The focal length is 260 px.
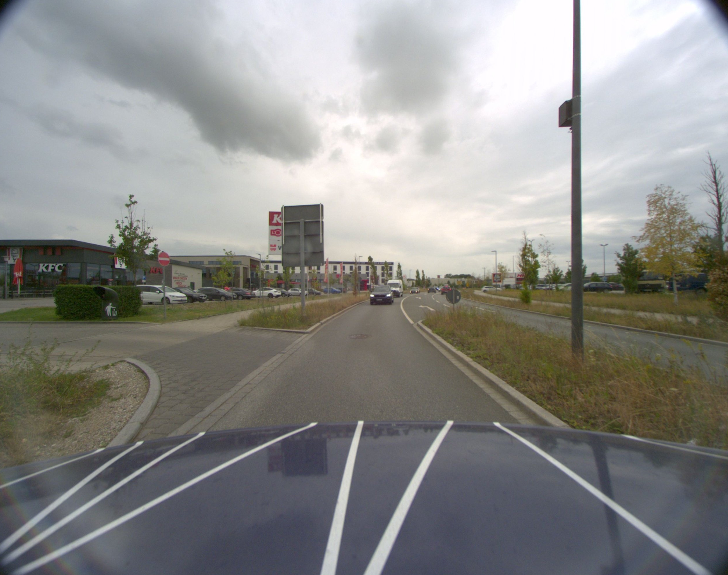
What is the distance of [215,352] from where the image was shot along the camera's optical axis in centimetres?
670

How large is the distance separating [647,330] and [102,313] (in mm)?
20723

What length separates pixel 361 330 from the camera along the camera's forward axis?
997cm

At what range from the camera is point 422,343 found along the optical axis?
7.58 meters

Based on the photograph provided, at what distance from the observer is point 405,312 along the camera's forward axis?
16068 mm

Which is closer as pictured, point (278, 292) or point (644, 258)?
point (644, 258)

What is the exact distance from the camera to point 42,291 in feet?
103

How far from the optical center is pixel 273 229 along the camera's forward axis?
208 ft

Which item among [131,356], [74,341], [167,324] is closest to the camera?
[131,356]

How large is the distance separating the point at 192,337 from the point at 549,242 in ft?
107

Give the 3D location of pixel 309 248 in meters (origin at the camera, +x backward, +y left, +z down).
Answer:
(-15.02, 3.07, -2.19)

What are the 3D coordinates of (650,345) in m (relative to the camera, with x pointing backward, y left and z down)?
(-7.42, -7.97, 1.62)

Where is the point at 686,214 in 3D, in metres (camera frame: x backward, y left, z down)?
(-15.09, -18.16, -4.10)

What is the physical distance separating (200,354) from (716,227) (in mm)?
15076

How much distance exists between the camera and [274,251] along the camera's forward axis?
63300 millimetres

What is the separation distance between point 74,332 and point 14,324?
382cm

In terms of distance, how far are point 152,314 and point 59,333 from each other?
17.1 feet

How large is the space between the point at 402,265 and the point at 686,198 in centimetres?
4808

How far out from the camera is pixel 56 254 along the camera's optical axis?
31.3m

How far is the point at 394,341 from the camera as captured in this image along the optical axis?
7.82 m

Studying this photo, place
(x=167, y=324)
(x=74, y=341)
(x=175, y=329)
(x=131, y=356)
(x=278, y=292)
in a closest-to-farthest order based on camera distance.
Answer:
(x=131, y=356)
(x=74, y=341)
(x=175, y=329)
(x=167, y=324)
(x=278, y=292)

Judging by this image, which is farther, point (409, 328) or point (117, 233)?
point (117, 233)

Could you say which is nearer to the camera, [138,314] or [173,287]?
[138,314]
